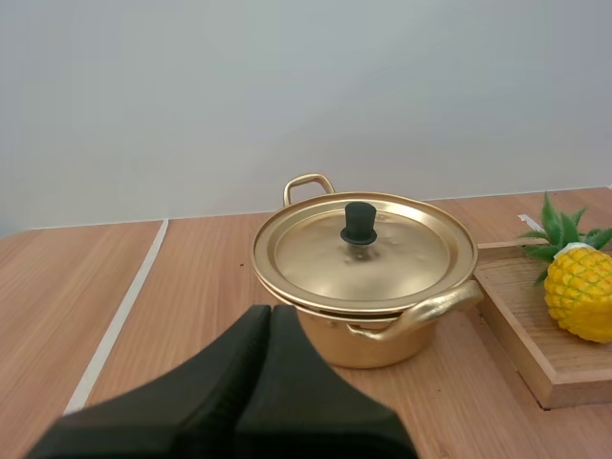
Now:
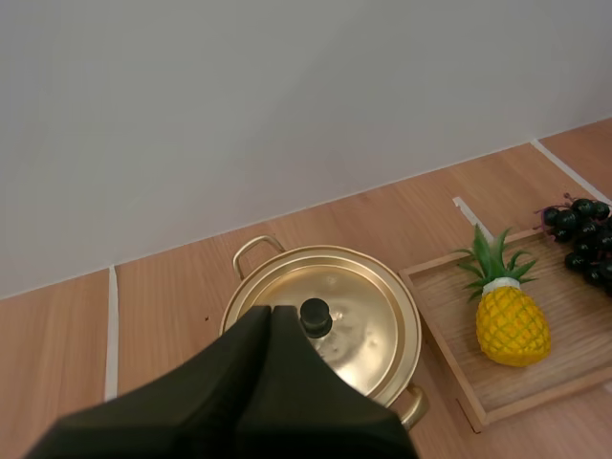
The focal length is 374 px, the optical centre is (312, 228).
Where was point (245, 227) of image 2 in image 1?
hidden
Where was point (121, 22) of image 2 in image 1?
out of view
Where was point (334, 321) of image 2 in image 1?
[378, 237]
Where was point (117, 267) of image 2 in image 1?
[170, 220]
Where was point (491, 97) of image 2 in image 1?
[562, 120]
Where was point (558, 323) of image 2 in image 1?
out of view
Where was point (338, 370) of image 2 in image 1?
[377, 271]
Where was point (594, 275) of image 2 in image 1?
out of view
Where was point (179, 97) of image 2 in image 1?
[272, 49]
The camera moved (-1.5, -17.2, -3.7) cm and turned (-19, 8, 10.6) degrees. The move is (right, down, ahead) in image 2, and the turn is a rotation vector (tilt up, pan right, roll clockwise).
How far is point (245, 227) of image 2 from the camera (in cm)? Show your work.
In image 1: hidden, so can't triangulate
Depth ≈ 49.5 cm
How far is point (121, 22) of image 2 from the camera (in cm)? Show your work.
In image 1: out of view, so can't triangulate
Depth ≈ 28.0 cm
